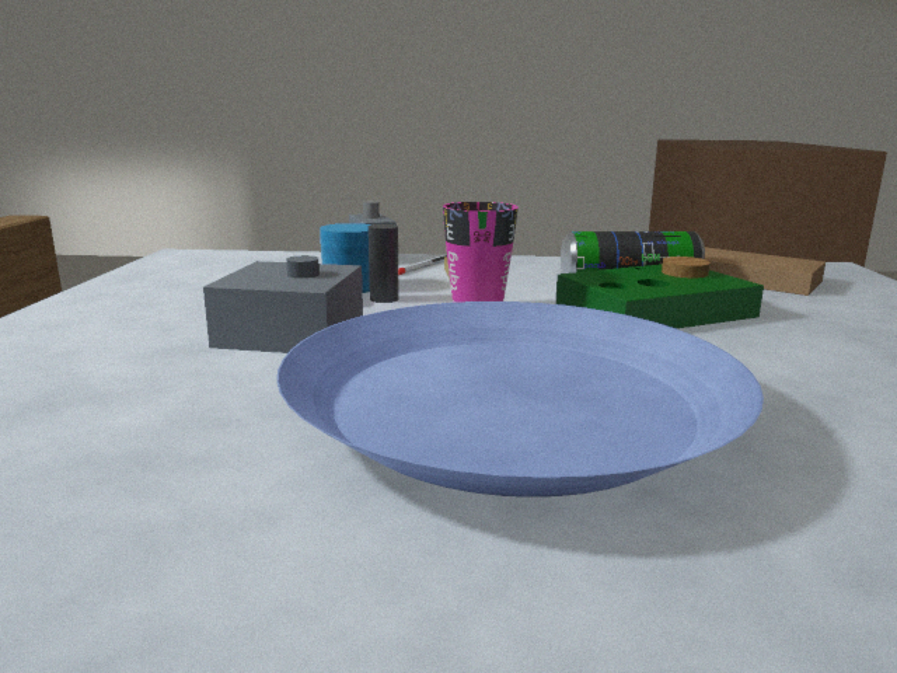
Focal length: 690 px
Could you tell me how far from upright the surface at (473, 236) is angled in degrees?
6
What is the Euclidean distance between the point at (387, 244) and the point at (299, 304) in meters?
0.150
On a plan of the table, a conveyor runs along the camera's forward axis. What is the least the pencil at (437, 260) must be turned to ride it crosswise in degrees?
57
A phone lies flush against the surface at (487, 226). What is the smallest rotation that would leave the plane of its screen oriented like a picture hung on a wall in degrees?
5
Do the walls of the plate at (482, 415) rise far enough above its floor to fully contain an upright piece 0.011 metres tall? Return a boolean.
true
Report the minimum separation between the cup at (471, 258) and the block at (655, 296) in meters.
0.048
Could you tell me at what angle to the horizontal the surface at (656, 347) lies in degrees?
41
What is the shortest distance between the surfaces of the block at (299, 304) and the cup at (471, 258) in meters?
0.075
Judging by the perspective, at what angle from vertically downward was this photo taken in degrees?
72
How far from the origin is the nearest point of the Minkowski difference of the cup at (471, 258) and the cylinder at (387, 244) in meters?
0.047
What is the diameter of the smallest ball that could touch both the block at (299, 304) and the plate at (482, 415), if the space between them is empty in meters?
0.019
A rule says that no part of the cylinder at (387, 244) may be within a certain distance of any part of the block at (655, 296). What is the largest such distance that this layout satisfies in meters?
0.143
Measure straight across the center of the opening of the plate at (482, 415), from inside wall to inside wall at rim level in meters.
0.261
